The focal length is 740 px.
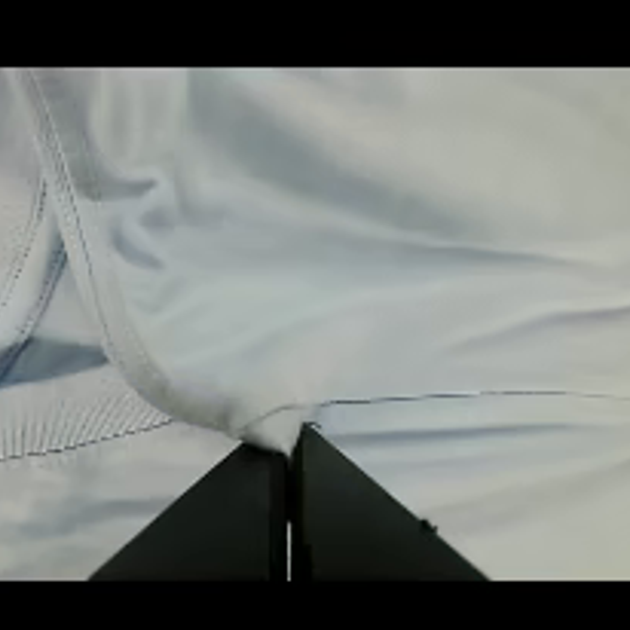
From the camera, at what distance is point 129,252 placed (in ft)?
0.646

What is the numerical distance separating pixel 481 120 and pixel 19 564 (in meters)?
0.190

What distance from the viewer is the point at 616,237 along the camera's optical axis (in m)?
0.251

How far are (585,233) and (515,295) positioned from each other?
1.23 inches

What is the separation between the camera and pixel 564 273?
248mm

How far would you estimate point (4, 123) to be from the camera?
0.179m

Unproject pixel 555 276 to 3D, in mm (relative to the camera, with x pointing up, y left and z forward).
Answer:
(13, -80, 247)

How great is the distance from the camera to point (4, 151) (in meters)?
0.181

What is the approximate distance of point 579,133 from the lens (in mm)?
236

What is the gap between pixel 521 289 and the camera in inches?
9.62

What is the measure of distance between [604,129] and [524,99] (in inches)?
1.25

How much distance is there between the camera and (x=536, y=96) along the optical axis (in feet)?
0.746

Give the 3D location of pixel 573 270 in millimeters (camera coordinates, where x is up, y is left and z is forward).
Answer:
(15, -87, 249)

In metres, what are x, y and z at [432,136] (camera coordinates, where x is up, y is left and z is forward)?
(0.053, -0.035, 0.218)

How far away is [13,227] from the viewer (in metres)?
0.186
